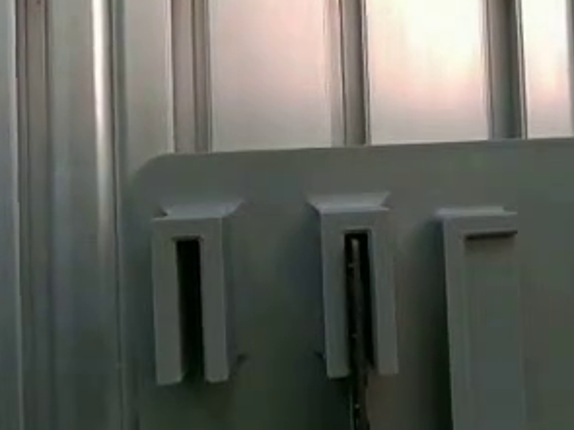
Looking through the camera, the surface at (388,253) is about 16.8 centimetres away.
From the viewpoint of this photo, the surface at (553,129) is 19.3 centimetres away.
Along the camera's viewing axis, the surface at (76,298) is 19.4 centimetres out.
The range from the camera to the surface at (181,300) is 17.1 centimetres.
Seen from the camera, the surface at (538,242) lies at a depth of 18.8 centimetres.
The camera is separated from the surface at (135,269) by 19.2 centimetres.
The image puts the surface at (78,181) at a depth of 19.2 centimetres.
